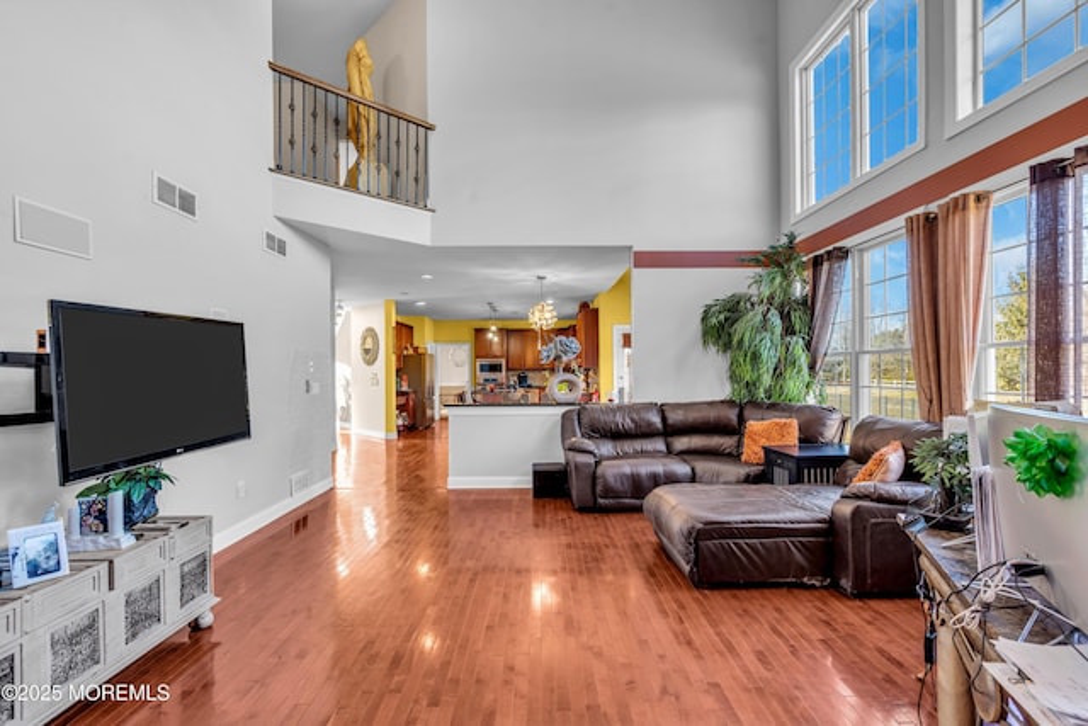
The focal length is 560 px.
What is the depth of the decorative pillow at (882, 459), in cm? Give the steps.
Opposite edges: (856, 473), (903, 473)
True size ≈ 28.2 cm
Size in pixels = 903 − 856 = 47 px
Distance from the camera = focal length × true size ÷ size in pixels = 560 × 28.2 ÷ 47 = 336.0 cm
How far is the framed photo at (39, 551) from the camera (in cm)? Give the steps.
Opposite edges: (35, 524), (35, 583)
True size ≈ 21.1 cm
Size in pixels = 583 − 524 = 59 px
Distance from the camera = focal length × true size ÷ size in pixels = 560 × 21.1 ÷ 59 = 200.3 cm
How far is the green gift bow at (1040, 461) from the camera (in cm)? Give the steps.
Opposite edges: (1004, 461), (1087, 461)
True size ≈ 14.9 cm
Size in pixels = 1087 − 1004 = 83 px
Distance from the camera = focal length × true size ÷ size in pixels = 560 × 14.9 ÷ 83 = 100.5 cm
